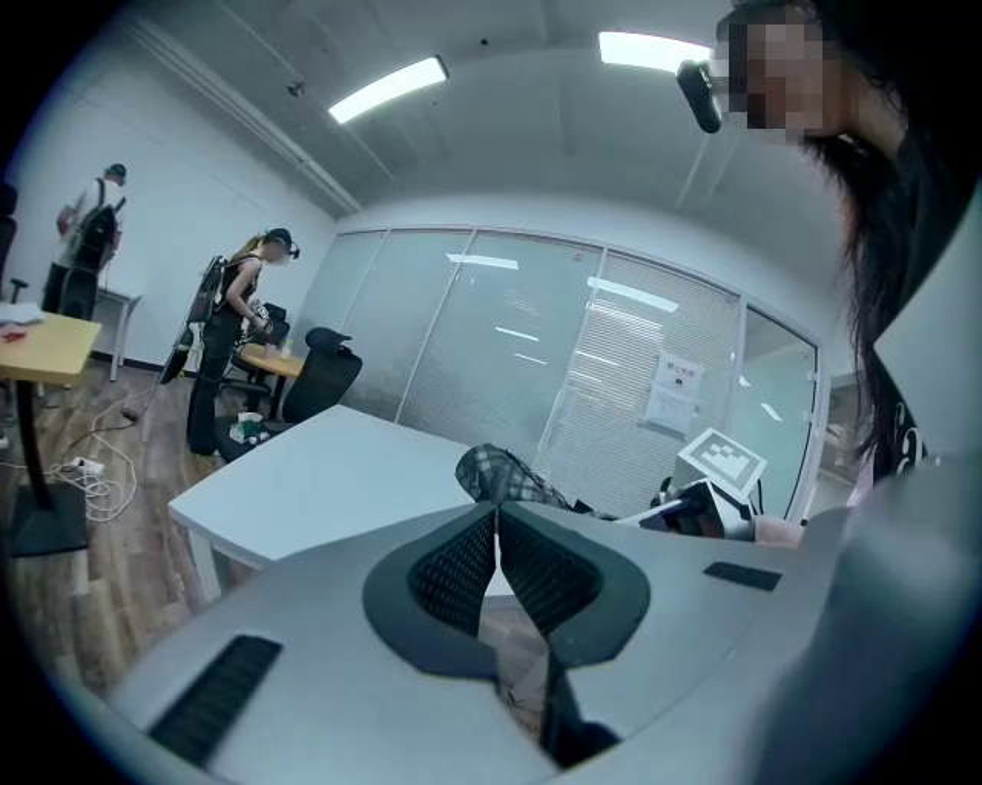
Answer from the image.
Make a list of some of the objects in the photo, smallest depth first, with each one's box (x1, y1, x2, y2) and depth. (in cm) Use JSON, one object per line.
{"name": "black office chair", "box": [215, 328, 362, 463], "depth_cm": 113.0}
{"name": "white paper sign", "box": [654, 353, 704, 400], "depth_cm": 121.5}
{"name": "white paper sign", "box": [644, 386, 697, 435], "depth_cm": 121.5}
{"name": "ceiling light", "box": [588, 276, 678, 313], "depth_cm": 134.9}

